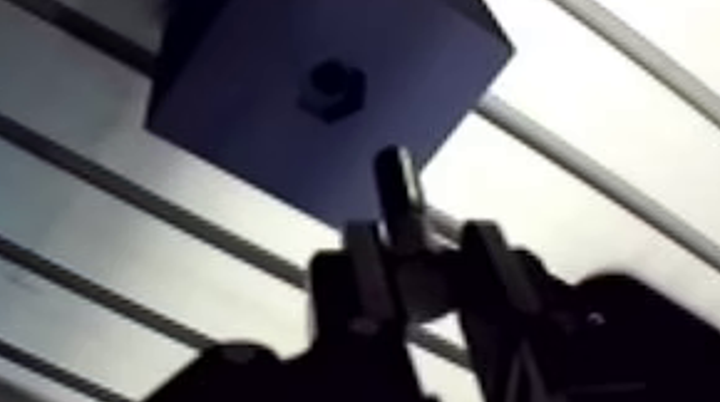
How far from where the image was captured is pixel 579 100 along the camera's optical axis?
349 millimetres

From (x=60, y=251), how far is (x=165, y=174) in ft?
0.18

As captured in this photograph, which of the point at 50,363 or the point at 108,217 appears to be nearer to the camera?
the point at 108,217

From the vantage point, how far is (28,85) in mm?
321

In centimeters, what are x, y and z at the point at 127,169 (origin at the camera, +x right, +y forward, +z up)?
(-8.5, 34.4, 1.1)

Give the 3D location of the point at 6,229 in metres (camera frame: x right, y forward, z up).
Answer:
(-0.137, 0.353, -0.012)

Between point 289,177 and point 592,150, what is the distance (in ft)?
0.47

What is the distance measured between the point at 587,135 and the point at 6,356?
0.850 ft

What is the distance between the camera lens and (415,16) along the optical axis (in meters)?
0.25

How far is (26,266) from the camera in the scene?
0.36 metres

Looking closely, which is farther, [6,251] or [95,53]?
[6,251]

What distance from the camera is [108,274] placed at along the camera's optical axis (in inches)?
14.50

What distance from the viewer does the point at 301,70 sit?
0.25 meters

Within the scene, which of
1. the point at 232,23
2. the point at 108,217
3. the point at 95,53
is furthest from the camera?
the point at 108,217

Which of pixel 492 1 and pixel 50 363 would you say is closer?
pixel 492 1

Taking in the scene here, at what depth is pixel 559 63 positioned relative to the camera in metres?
0.34

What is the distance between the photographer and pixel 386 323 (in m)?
0.14

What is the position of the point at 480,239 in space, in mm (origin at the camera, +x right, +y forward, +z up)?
(22, 171, -7)

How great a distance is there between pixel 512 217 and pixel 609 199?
4.1cm

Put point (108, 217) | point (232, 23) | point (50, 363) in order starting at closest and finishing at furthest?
point (232, 23) → point (108, 217) → point (50, 363)

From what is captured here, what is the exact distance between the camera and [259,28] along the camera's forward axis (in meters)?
0.24

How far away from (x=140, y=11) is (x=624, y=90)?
17.9 cm
